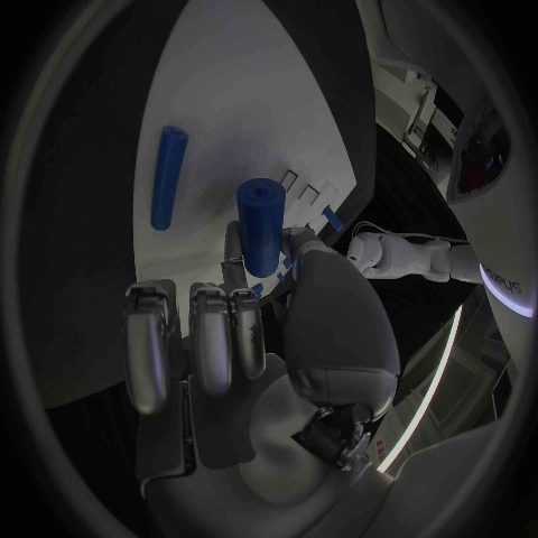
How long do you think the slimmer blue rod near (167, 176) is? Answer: I'd guess 5.1 centimeters.
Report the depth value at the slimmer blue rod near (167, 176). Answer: The camera is 6.5 centimeters from the slimmer blue rod near (167, 176).
